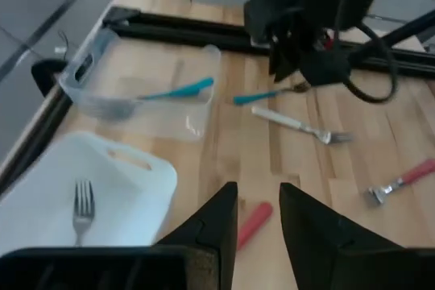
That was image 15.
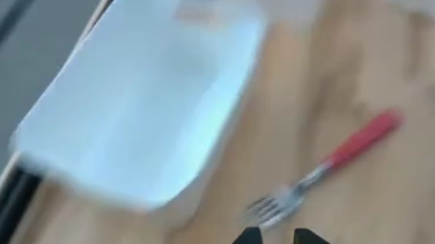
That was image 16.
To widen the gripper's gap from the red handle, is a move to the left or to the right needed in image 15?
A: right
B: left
B
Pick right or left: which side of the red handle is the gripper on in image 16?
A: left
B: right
A
